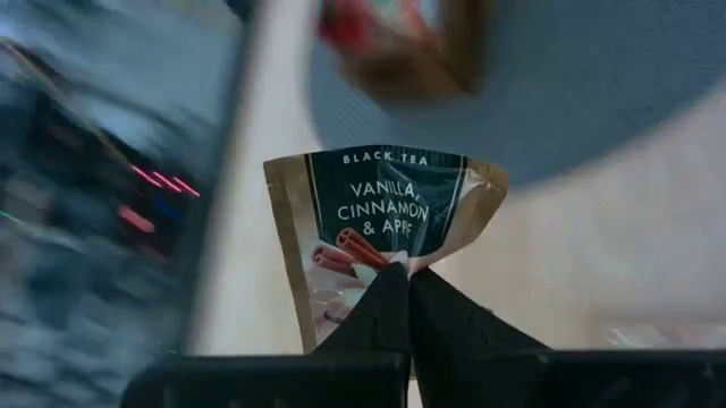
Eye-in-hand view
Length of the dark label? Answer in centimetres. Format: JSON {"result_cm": 4.1}
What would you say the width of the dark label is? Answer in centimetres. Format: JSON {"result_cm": 2.8}
